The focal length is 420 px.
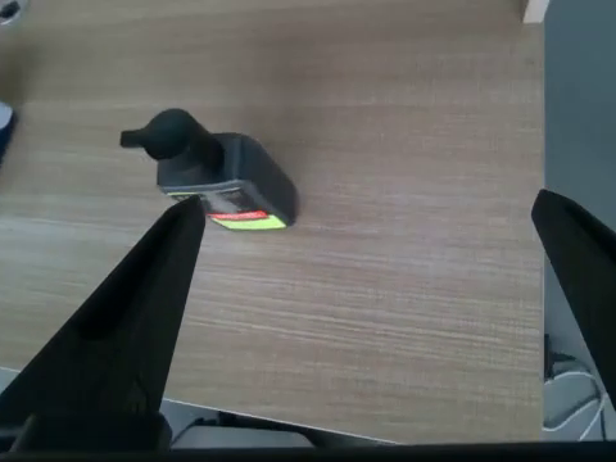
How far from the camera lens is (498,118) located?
0.323m

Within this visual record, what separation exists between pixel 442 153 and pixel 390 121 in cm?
5.2

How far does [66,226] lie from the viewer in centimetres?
41.8

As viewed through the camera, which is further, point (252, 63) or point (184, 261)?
point (252, 63)

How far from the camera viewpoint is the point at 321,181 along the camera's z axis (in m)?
0.352

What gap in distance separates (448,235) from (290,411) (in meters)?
0.174

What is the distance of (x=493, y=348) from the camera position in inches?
11.03

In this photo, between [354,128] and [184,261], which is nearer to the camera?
[184,261]

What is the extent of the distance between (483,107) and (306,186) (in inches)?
6.20

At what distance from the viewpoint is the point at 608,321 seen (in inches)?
3.23

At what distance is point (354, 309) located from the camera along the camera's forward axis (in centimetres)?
31.3

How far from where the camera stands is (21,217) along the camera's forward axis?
17.24 inches

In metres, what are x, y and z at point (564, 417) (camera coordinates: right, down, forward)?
(0.545, 0.397, 0.855)

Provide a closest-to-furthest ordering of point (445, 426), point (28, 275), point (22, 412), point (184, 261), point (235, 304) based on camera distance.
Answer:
point (22, 412) → point (184, 261) → point (445, 426) → point (235, 304) → point (28, 275)

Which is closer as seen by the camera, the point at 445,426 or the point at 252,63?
the point at 445,426

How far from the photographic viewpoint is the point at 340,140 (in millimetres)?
358

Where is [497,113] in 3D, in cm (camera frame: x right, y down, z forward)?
(15.1, -9.4, 32.4)

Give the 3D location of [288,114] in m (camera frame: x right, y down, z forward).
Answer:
(-0.017, -0.105, 0.381)

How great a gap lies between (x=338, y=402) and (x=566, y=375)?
816 millimetres

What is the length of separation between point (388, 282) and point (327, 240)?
5.9 cm

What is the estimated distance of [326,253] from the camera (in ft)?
1.089

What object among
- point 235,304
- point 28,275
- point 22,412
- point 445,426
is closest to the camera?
point 22,412

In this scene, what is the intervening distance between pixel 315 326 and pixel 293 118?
184 mm
